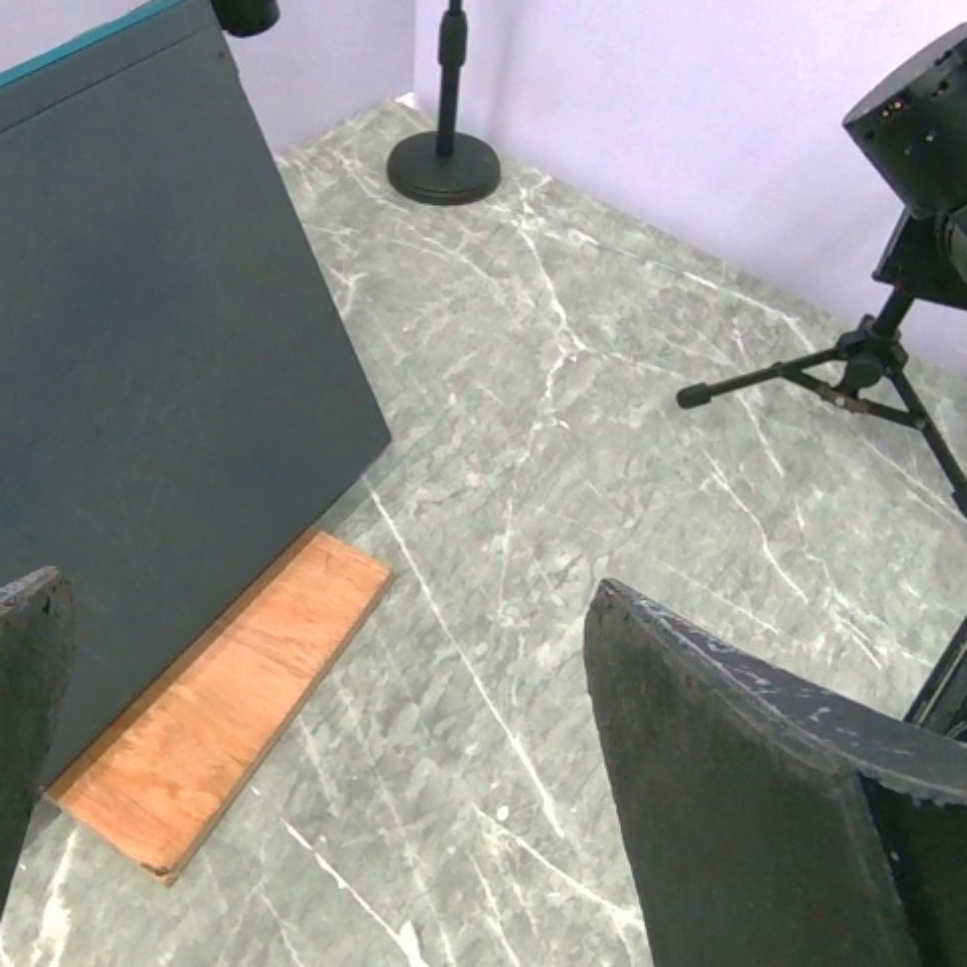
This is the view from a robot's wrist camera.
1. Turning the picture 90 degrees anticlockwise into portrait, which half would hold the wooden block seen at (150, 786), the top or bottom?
bottom
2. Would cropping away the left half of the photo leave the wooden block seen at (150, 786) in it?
no
